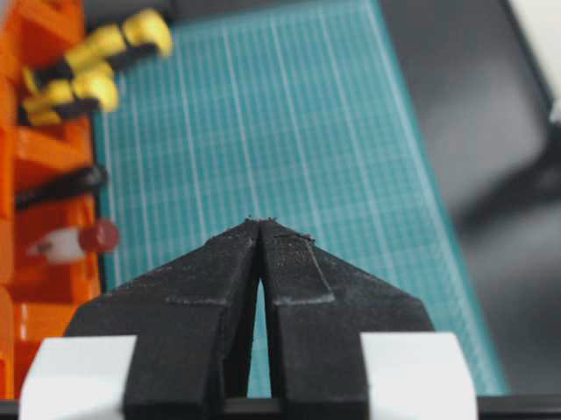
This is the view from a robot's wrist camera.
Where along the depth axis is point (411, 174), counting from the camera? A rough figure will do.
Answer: 497mm.
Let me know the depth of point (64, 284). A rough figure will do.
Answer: 328mm.
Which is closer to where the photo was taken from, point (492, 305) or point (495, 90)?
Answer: Point (492, 305).
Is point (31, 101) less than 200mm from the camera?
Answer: No.
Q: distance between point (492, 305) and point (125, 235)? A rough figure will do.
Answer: 317mm.
